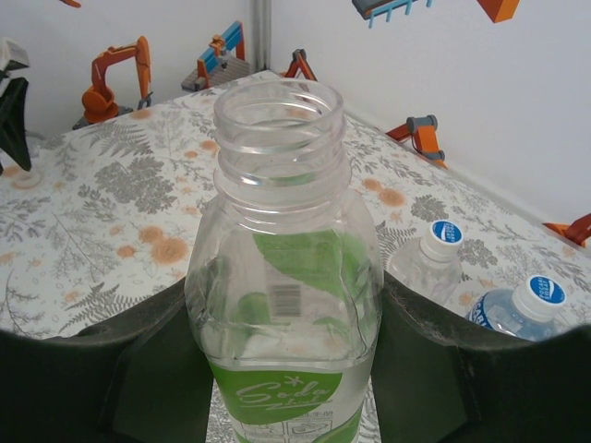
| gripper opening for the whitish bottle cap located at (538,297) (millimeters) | 35 |
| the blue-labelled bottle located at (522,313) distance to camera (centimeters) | 27.9 |
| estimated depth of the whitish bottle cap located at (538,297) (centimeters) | 26.8 |
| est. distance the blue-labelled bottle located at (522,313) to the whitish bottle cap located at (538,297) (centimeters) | 1.9 |
